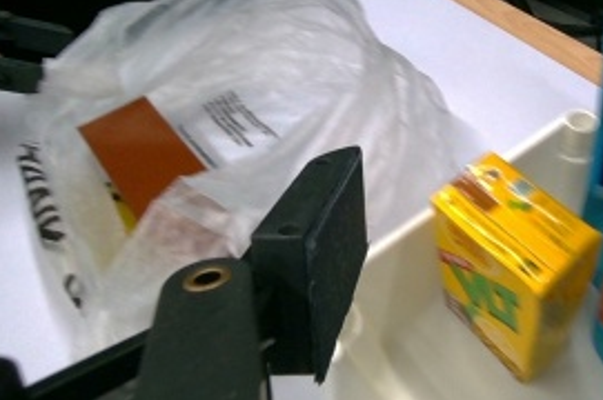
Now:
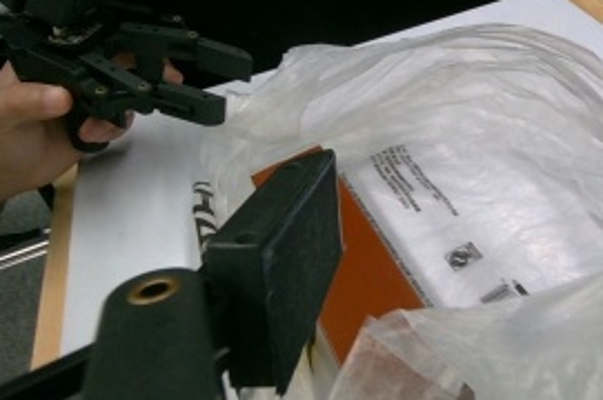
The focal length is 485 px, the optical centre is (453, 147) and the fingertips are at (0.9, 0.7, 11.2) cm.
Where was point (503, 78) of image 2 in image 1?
[297, 16]
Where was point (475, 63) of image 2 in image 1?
[268, 4]
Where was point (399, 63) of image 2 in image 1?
[200, 12]
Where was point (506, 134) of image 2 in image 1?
[319, 71]
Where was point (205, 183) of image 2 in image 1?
[30, 140]
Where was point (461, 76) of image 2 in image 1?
[261, 19]
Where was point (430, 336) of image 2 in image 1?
[218, 195]
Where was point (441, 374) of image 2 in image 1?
[227, 226]
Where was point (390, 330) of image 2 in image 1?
[178, 196]
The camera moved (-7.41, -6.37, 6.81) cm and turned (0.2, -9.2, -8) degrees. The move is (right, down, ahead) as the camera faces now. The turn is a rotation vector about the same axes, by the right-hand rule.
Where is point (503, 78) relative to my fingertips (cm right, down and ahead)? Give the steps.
Match in image 1: (297, 16)
Lens distortion: small
Corrected for the turn = (297, 16) rotated by (-0.2, 9.2, 8) degrees = (398, 8)
Parallax in x = 398 - 503 = -105 px
Pixels from centre = 398 - 453 = -55 px
Depth = (focal length * move right - pixels from centre * move ahead) / parallax = (485 * (-7.41) - (-55) * 6.81) / (-105) = (-3593.85 - (-374.55)) / (-105) = -3219.3 / (-105) = 30.7 cm
Right of the camera = (x - centre x) * depth / focal length = (503 - 453) * 30.7 / 485 = 3.2 cm
Down from the camera = (y - centre y) * depth / focal length = (78 - 147) * 30.7 / 485 = -4.4 cm
From the fingertips = (right, down, depth) - fingertips = (3.2, -4.4, 30.7) - (0.9, 0.7, 11.2) = (2.3, -5.1, 19.5) cm
Between the fingers? no
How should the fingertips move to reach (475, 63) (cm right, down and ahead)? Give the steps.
Match in image 1: (268, 4)
Lens distortion: small
Corrected for the turn = (268, 4) rotated by (-0.2, 9.2, 8) degrees = (373, -6)
Parallax in x = 373 - 475 = -102 px
Pixels from centre = 373 - 453 = -80 px
Depth = (focal length * move right - pixels from centre * move ahead) / parallax = (485 * (-7.41) - (-80) * 6.81) / (-102) = (-3593.85 - (-544.8)) / (-102) = -3049.05 / (-102) = 29.9 cm
Right of the camera = (x - centre x) * depth / focal length = (475 - 453) * 29.9 / 485 = 1.4 cm
Down from the camera = (y - centre y) * depth / focal length = (63 - 147) * 29.9 / 485 = -5.2 cm
From the fingertips = (right, down, depth) - fingertips = (1.4, -5.2, 29.9) - (0.9, 0.7, 11.2) = (0.5, -5.9, 18.7) cm
Between the fingers? no
